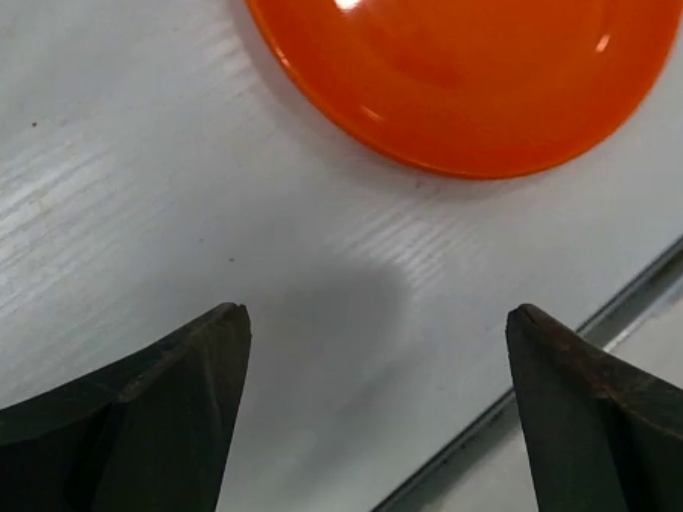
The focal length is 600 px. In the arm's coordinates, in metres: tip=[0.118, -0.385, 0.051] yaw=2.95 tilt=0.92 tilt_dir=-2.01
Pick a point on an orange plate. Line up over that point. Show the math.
Orange plate: at (476, 25)
Going straight down, the gripper lands at: (342, 302)
Error right in the image ≈ 0.043 m
Error up in the image ≈ 0.090 m
Image right, in the arm's axes = (cos(yaw), sin(yaw)) = (cos(2.95), sin(2.95)) = (-0.982, 0.190)
Image up, in the arm's axes = (-sin(yaw), cos(yaw)) = (-0.190, -0.982)
Move = error right * image right + error up * image up = 0.043 * (-0.982, 0.190) + 0.090 * (-0.190, -0.982) = (-0.059, -0.080) m
Goal = tip + move = (0.118, -0.385) + (-0.059, -0.080) = (0.059, -0.465) m
Distance to move = sqrt((-0.059)^2 + (-0.080)^2) = 0.099 m
Lined up to begin with (within 0.02 m)? 0.099 >= 0.02, so no
